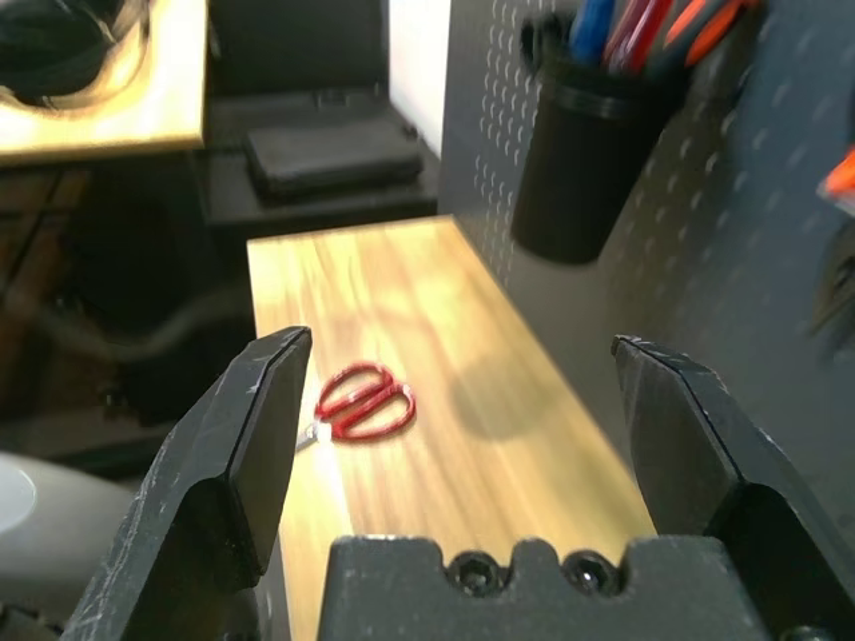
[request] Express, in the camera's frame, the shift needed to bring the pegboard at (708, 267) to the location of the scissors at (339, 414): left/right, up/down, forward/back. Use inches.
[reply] 10.1 inches left, 4.7 inches down, 6.2 inches forward
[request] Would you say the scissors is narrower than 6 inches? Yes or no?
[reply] Yes
